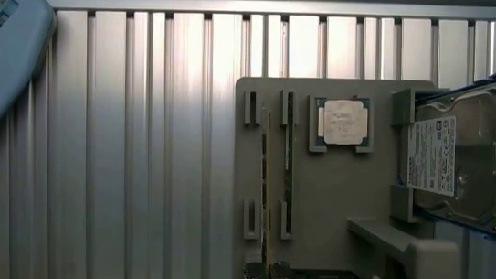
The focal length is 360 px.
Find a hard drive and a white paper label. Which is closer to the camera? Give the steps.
Hard drive: at (469, 153), depth ≈ 25.7 cm
White paper label: at (432, 137), depth ≈ 30.3 cm
Depths: 25.7 < 30.3
Closer to the camera: hard drive
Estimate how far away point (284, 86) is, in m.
0.366
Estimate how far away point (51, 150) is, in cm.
36.7
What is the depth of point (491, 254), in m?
0.384
